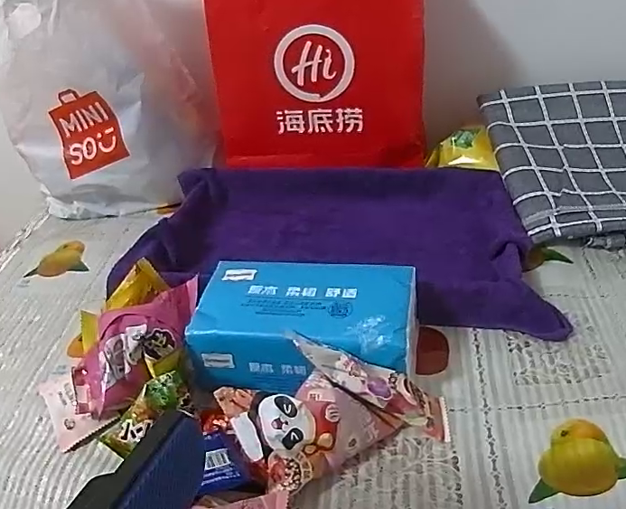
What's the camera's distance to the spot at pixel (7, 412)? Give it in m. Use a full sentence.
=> The spot at pixel (7, 412) is at a depth of 0.401 m.
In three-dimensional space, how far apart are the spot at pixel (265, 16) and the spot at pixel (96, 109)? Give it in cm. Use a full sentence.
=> Measured in 3D, the distance from the spot at pixel (265, 16) to the spot at pixel (96, 109) is 21.3 cm.
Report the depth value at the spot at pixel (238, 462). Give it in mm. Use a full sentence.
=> The distance from the camera to the spot at pixel (238, 462) is 309 mm.
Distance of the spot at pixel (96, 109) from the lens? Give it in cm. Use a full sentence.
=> The range from the camera to the spot at pixel (96, 109) is 57.7 cm.
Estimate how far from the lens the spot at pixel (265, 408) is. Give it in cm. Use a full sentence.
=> In camera coordinates, the spot at pixel (265, 408) has a depth of 31.7 cm.
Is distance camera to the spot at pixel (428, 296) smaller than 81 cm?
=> yes
